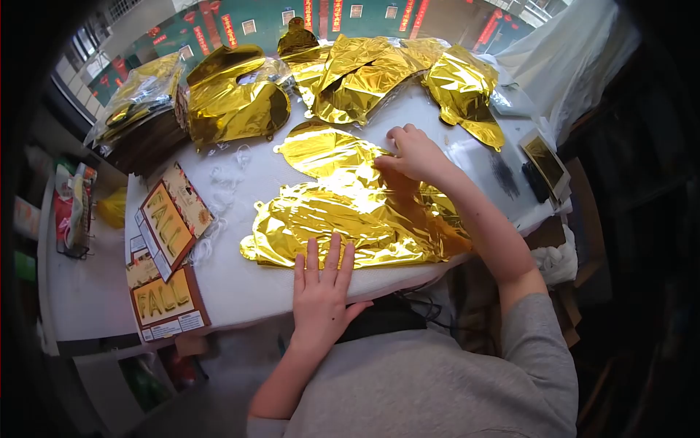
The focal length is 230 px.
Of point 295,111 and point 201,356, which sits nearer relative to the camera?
point 295,111

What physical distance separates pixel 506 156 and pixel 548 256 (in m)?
0.38

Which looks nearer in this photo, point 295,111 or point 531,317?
point 531,317

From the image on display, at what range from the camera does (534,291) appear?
0.25m

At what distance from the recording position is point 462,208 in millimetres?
301

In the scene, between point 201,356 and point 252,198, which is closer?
point 252,198

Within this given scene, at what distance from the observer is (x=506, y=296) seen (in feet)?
0.94

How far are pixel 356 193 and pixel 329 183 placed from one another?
4.9 cm

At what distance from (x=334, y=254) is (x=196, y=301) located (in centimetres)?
25.7

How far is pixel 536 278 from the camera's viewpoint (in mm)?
261

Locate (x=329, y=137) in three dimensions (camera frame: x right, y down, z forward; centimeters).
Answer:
(-5.3, -17.8, 39.0)

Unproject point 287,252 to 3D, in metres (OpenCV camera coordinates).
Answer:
(-0.110, 0.030, 0.340)

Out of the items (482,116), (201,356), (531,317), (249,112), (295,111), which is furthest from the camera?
(201,356)

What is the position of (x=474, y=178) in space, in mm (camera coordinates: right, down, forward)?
(243, -112, 412)

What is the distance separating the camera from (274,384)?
0.28 metres

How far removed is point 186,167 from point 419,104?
0.52 metres

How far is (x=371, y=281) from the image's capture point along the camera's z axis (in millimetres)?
352

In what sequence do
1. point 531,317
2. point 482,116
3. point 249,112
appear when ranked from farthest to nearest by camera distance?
point 482,116, point 249,112, point 531,317

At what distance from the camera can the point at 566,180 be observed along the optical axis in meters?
0.44

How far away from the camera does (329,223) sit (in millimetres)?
359

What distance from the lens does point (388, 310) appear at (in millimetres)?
477

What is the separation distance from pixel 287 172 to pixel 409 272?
0.27 metres

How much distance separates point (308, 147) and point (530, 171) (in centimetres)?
52.2
